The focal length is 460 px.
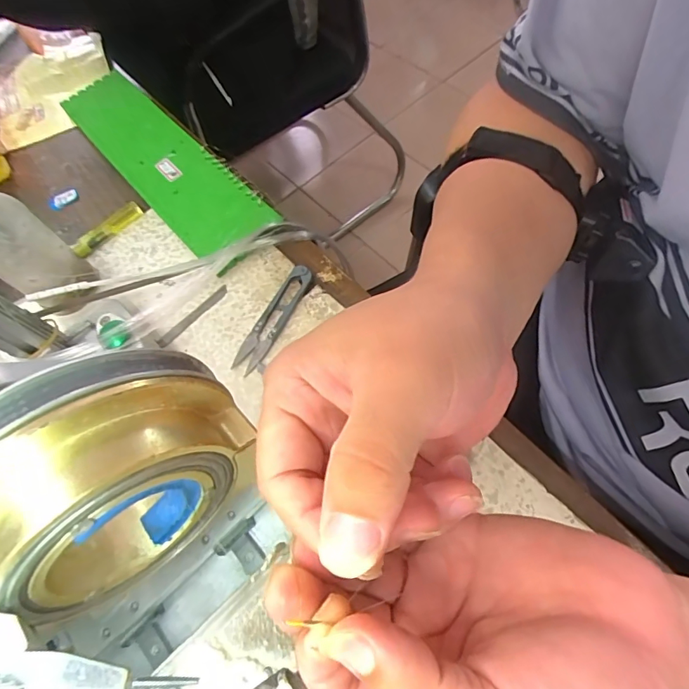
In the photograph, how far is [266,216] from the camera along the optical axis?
416 mm

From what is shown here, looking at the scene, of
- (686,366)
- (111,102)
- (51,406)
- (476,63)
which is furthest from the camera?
(476,63)

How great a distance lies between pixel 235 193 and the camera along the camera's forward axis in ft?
1.414

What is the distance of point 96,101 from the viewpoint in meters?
0.521

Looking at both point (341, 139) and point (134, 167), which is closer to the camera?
point (134, 167)

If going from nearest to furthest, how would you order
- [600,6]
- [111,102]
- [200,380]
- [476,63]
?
[200,380] < [600,6] < [111,102] < [476,63]

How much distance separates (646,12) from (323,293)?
0.845 ft

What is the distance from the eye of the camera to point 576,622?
5.66 inches

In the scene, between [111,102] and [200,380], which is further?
[111,102]

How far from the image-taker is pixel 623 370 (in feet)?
0.946

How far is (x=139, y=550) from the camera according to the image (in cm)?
20.1

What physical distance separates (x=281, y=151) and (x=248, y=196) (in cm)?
109.5

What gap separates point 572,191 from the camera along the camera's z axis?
267 mm

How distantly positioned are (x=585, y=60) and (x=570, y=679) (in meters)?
0.282

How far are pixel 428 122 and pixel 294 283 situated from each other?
1.259m

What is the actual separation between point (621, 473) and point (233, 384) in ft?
0.964

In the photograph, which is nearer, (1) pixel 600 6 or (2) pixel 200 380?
(2) pixel 200 380

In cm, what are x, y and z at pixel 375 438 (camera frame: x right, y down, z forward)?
(0.9, 2.7, 12.9)

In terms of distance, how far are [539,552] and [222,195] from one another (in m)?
0.391

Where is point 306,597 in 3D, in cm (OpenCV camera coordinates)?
(-1.2, 7.8, 14.1)

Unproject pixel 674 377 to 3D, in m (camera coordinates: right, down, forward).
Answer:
(0.191, 0.019, 0.263)

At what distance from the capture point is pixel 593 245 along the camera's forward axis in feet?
0.923

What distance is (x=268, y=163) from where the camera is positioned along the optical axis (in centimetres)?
142.5
